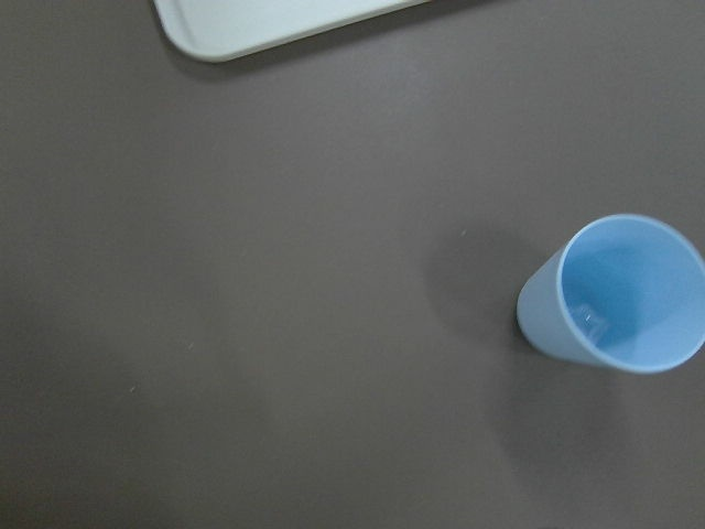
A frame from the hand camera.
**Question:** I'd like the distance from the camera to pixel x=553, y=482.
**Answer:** 27.8 cm.

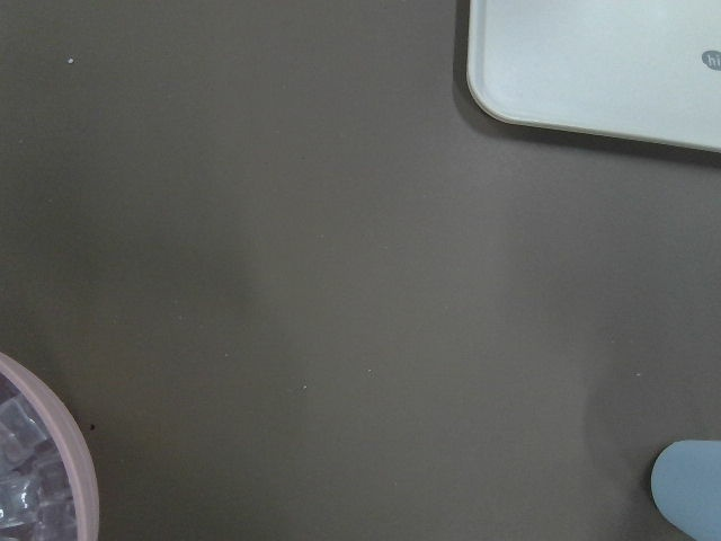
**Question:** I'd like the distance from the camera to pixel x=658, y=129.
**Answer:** 38.4 cm.

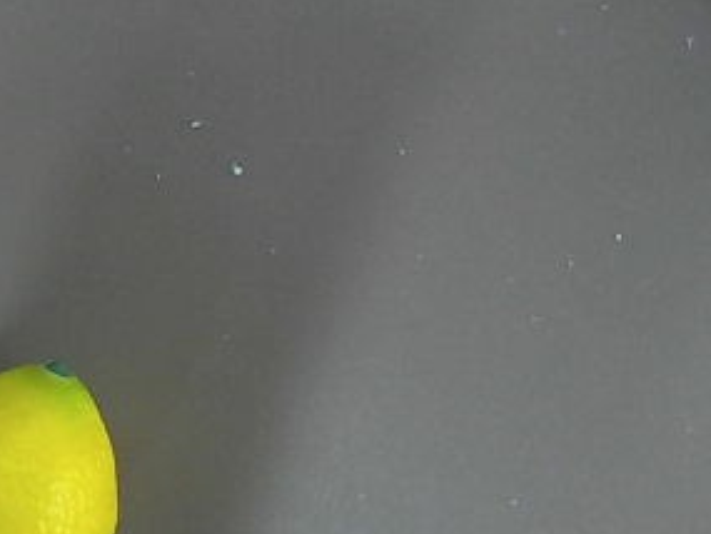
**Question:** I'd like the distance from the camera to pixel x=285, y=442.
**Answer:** 36.5 cm.

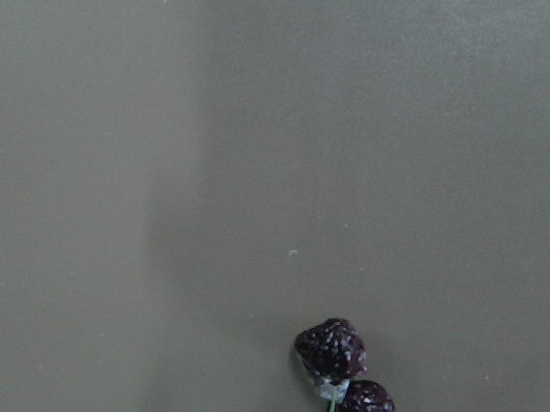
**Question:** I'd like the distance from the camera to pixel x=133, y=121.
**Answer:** 20.1 cm.

